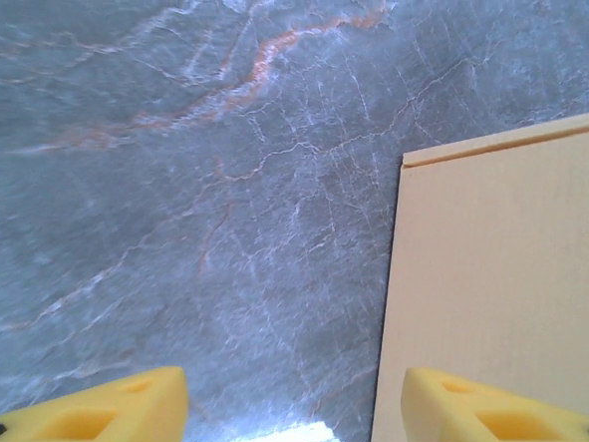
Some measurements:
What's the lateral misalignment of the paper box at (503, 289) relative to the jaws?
right by 74 mm
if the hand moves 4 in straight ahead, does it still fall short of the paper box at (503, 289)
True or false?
false
